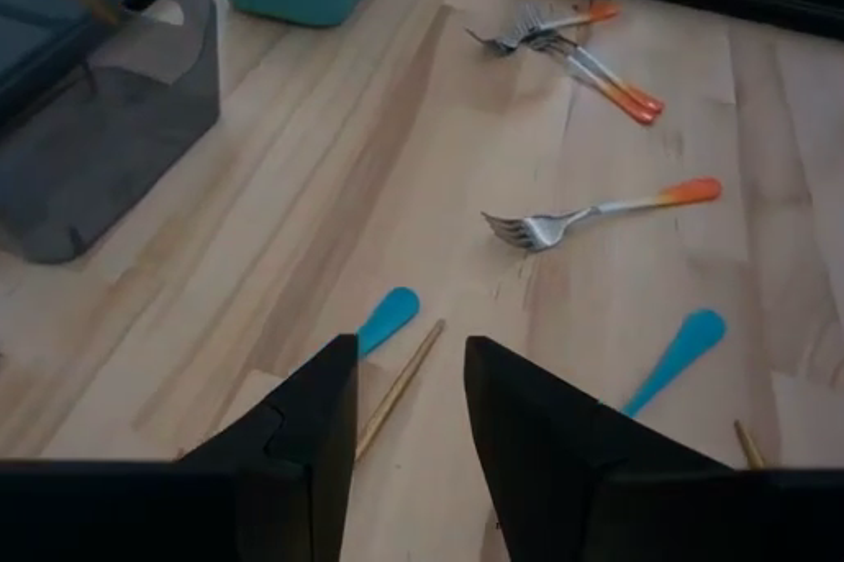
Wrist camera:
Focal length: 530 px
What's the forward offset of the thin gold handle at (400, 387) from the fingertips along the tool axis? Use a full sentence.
Projected onto the approach axis, the distance from the fingertips to the thin gold handle at (400, 387) comes to 14.4 centimeters.
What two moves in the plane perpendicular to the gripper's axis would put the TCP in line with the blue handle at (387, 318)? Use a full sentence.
The gripper should go 0.1 centimeters to the left and 7.3 centimeters down.
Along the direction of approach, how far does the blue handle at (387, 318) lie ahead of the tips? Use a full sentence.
The forward offset of the blue handle at (387, 318) from the gripper's fingertips along the tool axis is 17.8 centimeters.
